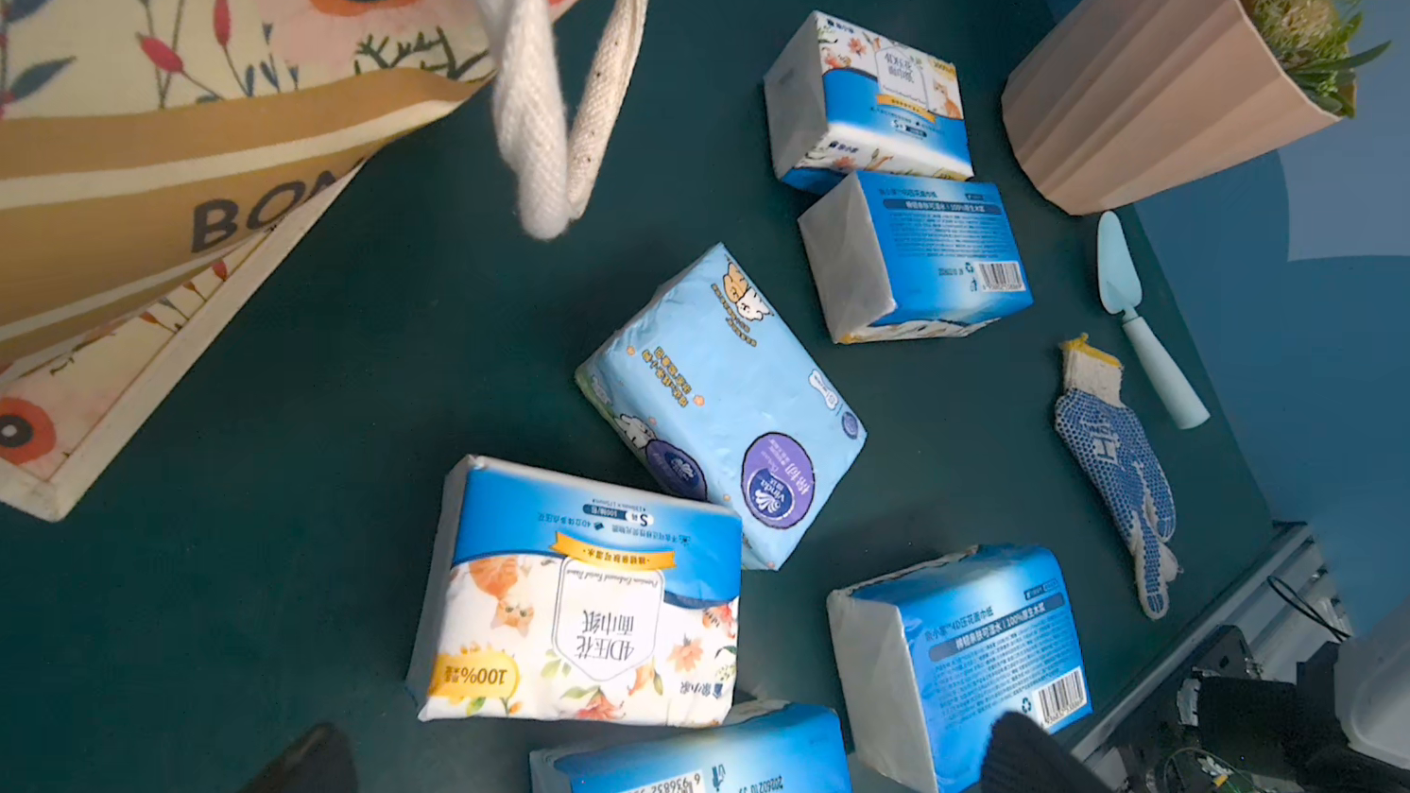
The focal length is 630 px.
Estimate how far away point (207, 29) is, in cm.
14.3
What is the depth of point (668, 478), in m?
0.330
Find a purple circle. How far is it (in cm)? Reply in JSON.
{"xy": [774, 472], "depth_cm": 31.7}
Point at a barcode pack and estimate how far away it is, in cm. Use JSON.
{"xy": [913, 243], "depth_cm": 39.2}
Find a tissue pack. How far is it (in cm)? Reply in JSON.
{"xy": [956, 641], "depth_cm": 32.7}
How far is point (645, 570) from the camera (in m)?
0.260
